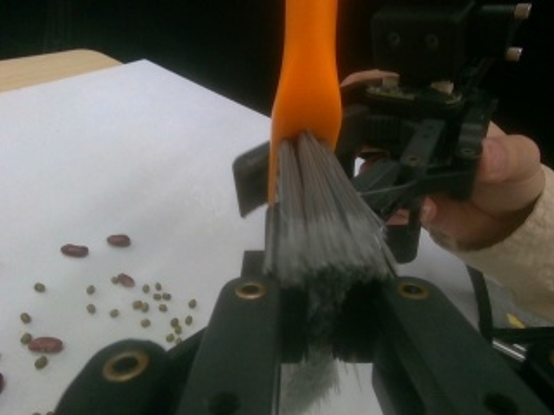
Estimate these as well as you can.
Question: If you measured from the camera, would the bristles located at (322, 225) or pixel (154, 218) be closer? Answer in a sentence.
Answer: Of the bristles located at (322, 225) and pixel (154, 218), the shallower in depth is the bristles located at (322, 225).

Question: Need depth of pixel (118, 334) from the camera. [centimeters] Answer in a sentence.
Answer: Along the camera's viewing axis, pixel (118, 334) is 21.4 cm out.

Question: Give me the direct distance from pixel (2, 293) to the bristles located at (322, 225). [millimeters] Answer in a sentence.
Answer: The straight-line distance between pixel (2, 293) and the bristles located at (322, 225) is 217 mm.

